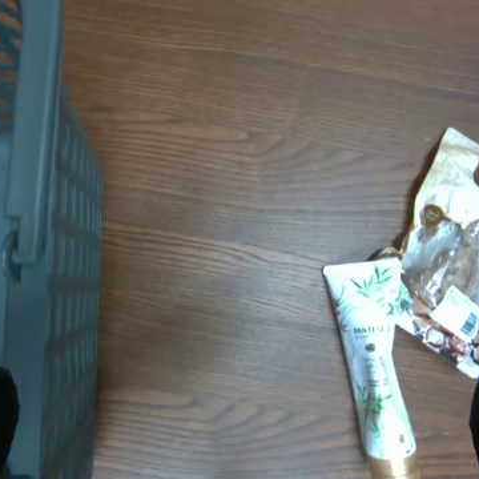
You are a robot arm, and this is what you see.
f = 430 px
Do I correct left or right to get aligned with the tube? right
Project the fingertip-to-tube vector onto the approach axis: how long is it? Give it in cm. Number only. 29.2
Left or right of the gripper: the white barcode label seen at (x=458, y=313)? right
Tell me how far into the scene the white barcode label seen at (x=458, y=313) sits, measured from the camera. Give it in cm. Number only. 43.3
